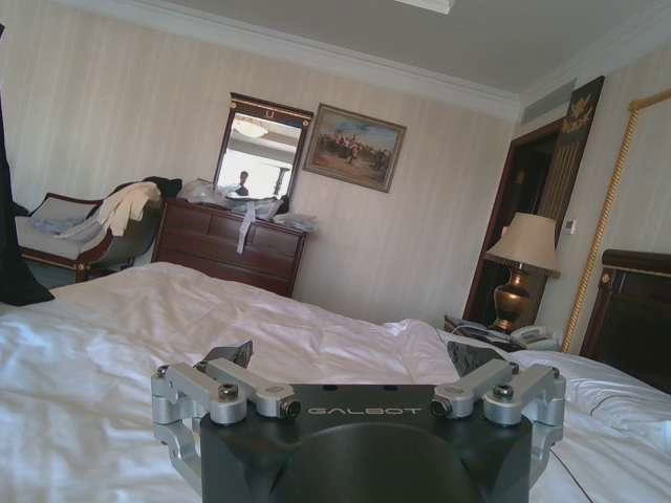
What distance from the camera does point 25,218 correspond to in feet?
11.309

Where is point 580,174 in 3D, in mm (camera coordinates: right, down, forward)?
(1545, -497, 2521)

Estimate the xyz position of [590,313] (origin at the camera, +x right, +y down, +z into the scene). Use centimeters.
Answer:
(134.2, 30.7, 210.2)

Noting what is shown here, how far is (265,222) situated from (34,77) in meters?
2.587

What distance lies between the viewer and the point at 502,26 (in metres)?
2.692

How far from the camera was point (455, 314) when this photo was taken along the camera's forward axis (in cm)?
384.5

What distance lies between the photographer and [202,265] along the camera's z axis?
3296mm

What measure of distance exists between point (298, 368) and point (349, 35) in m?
3.123

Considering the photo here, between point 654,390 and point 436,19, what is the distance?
8.320ft

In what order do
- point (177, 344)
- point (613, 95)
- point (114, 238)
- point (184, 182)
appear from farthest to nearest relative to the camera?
point (184, 182) > point (114, 238) > point (613, 95) > point (177, 344)

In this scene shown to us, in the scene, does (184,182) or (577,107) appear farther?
(184,182)

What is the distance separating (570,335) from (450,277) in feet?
5.381

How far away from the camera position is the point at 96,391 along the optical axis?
2.220ft

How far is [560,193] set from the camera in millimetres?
2654

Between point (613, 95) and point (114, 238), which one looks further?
point (114, 238)

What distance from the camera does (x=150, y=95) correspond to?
3689 mm

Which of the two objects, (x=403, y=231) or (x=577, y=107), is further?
(x=403, y=231)

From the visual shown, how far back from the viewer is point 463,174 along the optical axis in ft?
12.319

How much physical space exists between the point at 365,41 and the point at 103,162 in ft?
8.433

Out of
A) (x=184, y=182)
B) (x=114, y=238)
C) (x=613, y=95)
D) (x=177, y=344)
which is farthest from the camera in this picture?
(x=184, y=182)

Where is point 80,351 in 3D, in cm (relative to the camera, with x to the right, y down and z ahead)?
(-48.7, 18.9, 79.2)

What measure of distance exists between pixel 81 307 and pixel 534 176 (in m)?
3.621

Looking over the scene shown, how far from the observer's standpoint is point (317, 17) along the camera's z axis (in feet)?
10.425
